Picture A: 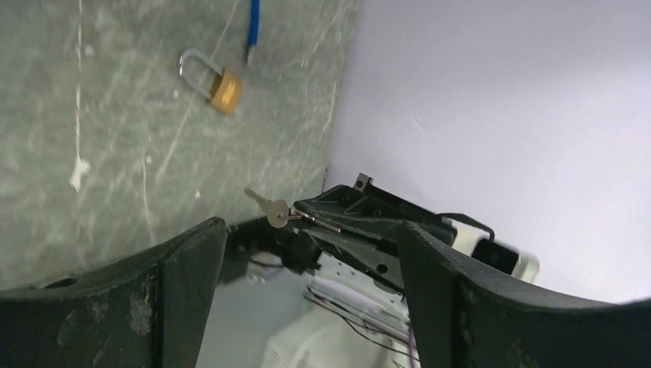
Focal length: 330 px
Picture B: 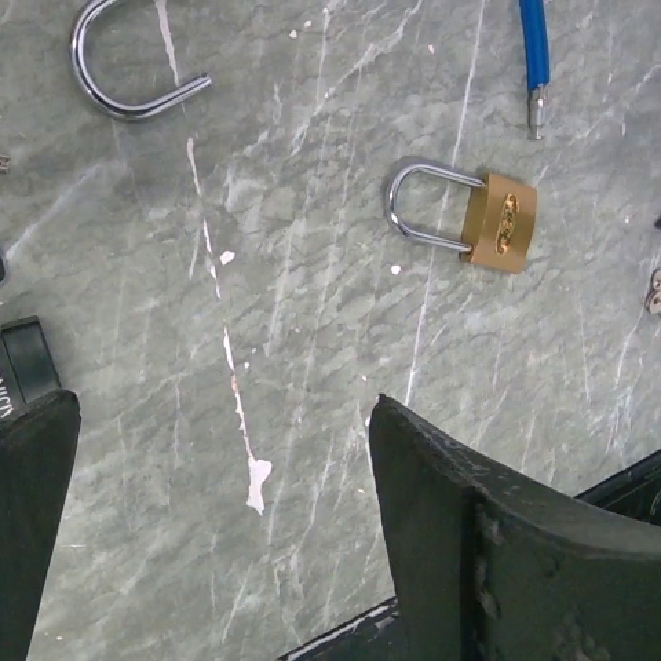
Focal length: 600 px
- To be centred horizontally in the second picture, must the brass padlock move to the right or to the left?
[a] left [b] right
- [a] left
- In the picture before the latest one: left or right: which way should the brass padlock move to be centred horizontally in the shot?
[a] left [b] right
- [b] right
